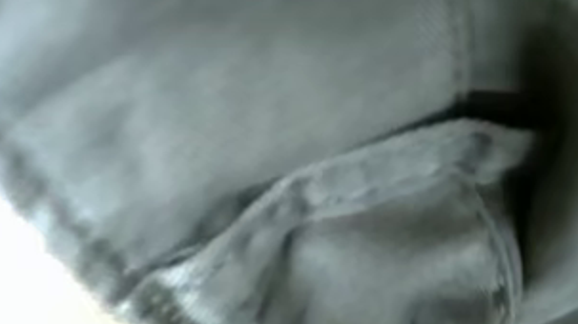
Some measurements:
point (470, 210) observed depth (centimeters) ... 8.6
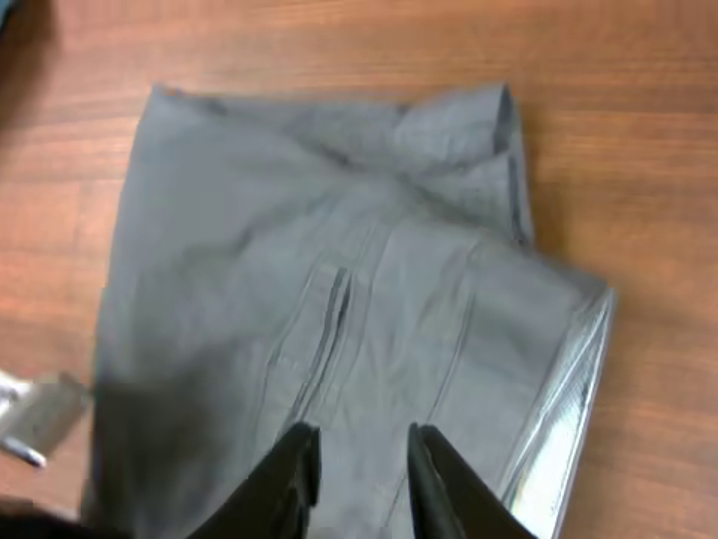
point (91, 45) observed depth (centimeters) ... 34.3
